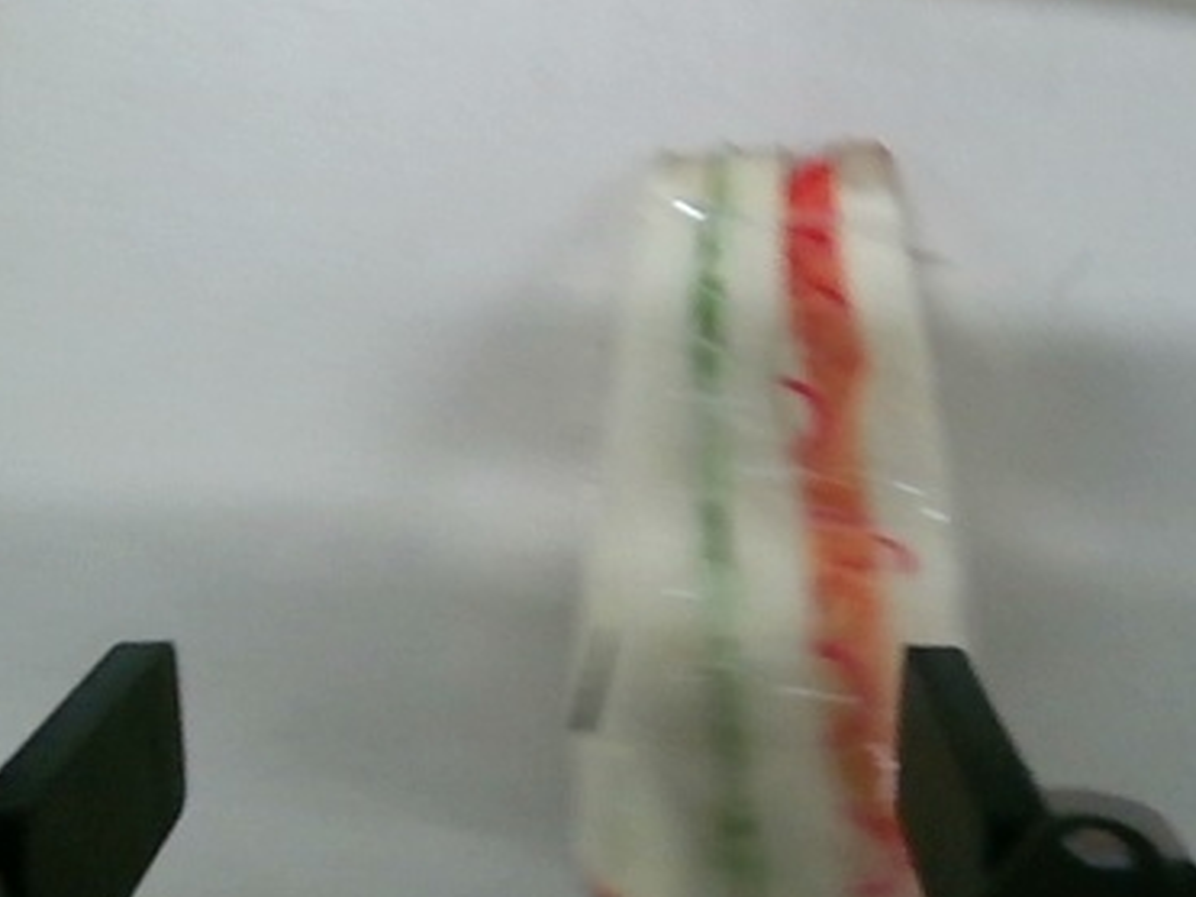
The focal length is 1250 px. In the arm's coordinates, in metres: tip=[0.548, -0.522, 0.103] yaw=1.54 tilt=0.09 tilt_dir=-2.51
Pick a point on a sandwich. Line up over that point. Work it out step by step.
Sandwich: at (772, 575)
Where the gripper would land: (598, 512)
Gap right in the picture: about 0.031 m
Gap up in the picture: about -0.007 m
Picture right, in the arm's axes = (cos(yaw), sin(yaw)) = (cos(1.54), sin(1.54)) = (0.031, 1.000)
Picture up, in the arm's axes = (-sin(yaw), cos(yaw)) = (-1.000, 0.031)
Move = gap right * picture right + gap up * picture up = 0.031 * (0.031, 1.000) + (-0.007) * (-1.000, 0.031) = (0.008, 0.031) m
New position = tip + move = (0.548, -0.522) + (0.008, 0.031) = (0.556, -0.491) m
Distance to move = sqrt(0.008^2 + 0.031^2) = 0.032 m
Lined up before the move (within 0.02 m)? 0.032 >= 0.02, so no
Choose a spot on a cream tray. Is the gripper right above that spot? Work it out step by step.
Cream tray: at (220, 217)
Where the gripper would land: (598, 512)
Gap right in the picture: about -0.078 m
Gap up in the picture: about 0.055 m
Picture right, in the arm's axes = (cos(yaw), sin(yaw)) = (cos(1.54), sin(1.54)) = (0.031, 1.000)
Picture up, in the arm's axes = (-sin(yaw), cos(yaw)) = (-1.000, 0.031)
Move = gap right * picture right + gap up * picture up = -0.078 * (0.031, 1.000) + 0.055 * (-1.000, 0.031) = (-0.057, -0.076) m
New position = tip + move = (0.548, -0.522) + (-0.057, -0.076) = (0.491, -0.598) m
Distance to move = sqrt((-0.057)^2 + (-0.076)^2) = 0.095 m
Lined up (within 0.02 m)? 0.095 >= 0.02, so no
